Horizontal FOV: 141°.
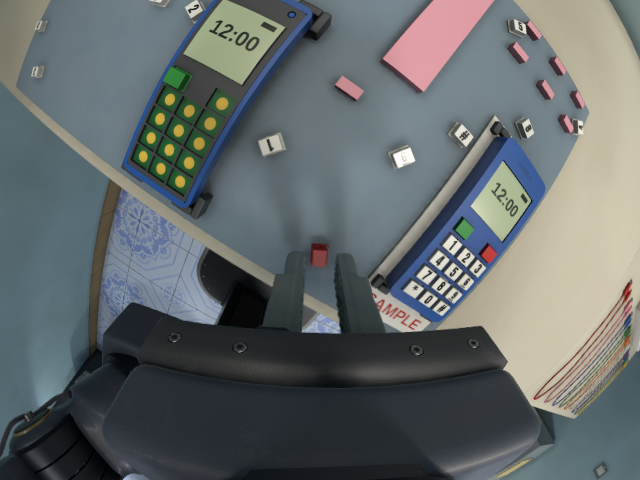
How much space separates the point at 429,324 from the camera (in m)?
0.209

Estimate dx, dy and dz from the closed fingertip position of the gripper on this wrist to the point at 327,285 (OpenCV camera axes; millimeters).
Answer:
(6, 17, 27)

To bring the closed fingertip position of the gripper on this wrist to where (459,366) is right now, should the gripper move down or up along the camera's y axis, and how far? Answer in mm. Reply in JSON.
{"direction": "down", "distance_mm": 19}

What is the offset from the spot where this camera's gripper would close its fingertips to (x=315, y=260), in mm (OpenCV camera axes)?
(-3, -3, 9)

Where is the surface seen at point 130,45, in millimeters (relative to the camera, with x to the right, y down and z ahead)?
(-138, -142, 116)

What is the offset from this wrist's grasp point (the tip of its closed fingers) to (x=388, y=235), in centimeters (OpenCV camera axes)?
(4.7, -2.0, 1.3)

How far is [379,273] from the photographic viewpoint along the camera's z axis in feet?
0.599

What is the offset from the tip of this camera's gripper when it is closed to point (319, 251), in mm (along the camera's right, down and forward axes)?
(0, -9, 6)

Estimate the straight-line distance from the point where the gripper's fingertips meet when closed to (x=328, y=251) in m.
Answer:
0.020

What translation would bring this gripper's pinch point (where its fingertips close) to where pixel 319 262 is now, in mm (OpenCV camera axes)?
(0, -2, 10)

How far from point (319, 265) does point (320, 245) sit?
13 millimetres

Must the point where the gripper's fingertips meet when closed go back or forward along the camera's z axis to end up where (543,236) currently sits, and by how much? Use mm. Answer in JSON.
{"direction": "forward", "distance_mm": 24}

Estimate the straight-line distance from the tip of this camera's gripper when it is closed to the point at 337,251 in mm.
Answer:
22

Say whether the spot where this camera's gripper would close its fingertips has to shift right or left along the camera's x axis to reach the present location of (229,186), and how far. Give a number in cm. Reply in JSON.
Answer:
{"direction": "left", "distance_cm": 5.9}

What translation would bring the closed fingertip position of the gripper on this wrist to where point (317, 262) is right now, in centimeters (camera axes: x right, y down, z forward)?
(-0.2, -0.2, 1.0)

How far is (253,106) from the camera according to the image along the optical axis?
0.142m

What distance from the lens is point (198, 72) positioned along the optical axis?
4.44 inches

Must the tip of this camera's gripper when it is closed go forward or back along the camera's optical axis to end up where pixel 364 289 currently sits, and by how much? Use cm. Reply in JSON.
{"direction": "back", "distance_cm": 4.2}
